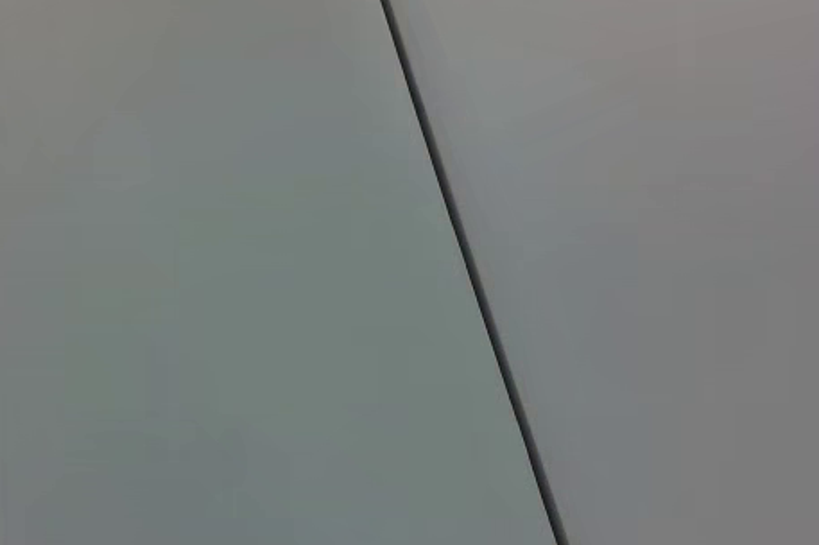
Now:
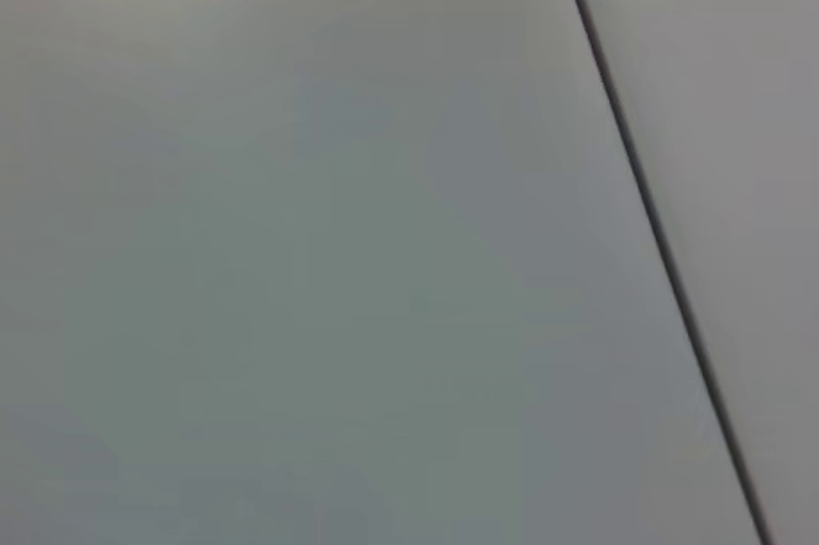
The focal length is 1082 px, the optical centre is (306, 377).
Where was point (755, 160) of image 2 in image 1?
[490, 18]
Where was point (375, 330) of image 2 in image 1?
[165, 174]
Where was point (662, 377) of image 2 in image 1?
[414, 209]
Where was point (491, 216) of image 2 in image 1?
[266, 68]
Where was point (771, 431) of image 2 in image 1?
[501, 249]
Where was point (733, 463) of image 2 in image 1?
[471, 278]
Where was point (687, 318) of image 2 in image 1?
[434, 158]
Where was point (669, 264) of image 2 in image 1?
[419, 111]
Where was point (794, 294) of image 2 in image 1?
[520, 135]
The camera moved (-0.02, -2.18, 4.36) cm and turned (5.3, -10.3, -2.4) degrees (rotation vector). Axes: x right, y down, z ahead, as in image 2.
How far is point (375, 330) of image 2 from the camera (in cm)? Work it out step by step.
In image 1: (165, 174)
Lens distortion: small
With the camera's turn undone = (165, 174) rotated by (-5.3, 10.3, 2.4) degrees = (367, 276)
Parallax in y = 276 - 330 = -54 px
Pixels from centre = 276 - 377 = -101 px
Depth = (focal length * move down - pixels from centre * move ahead) / parallax = (1082 * (-2.18) - (-101) * 4.36) / (-54) = (-2358.76 - (-440.36)) / (-54) = -1918.4 / (-54) = 35.5 cm
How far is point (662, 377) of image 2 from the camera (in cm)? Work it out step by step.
In image 1: (414, 209)
Lens distortion: small
With the camera's turn undone = (414, 209) rotated by (-5.3, 10.3, 2.4) degrees = (619, 315)
Parallax in y = 315 - 377 = -62 px
Pixels from centre = 315 - 377 = -62 px
Depth = (focal length * move down - pixels from centre * move ahead) / parallax = (1082 * (-2.18) - (-62) * 4.36) / (-62) = (-2358.76 - (-270.32)) / (-62) = -2088.44 / (-62) = 33.7 cm
